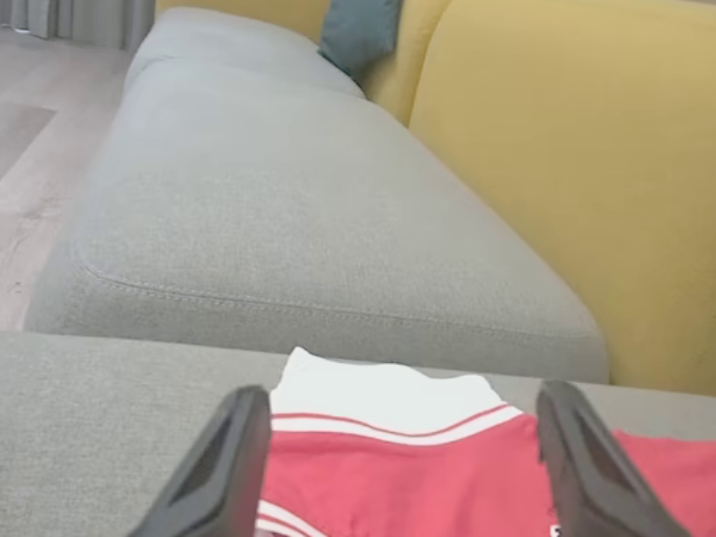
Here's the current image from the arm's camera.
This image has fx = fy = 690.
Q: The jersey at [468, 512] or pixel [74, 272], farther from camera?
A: pixel [74, 272]
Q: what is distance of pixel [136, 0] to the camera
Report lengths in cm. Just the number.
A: 342.8
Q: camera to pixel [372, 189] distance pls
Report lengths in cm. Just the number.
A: 84.1
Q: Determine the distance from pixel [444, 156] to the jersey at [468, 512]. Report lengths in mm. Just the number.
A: 1120
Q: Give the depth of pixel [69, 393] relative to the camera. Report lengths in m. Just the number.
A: 0.352
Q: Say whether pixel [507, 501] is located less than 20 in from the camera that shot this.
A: yes
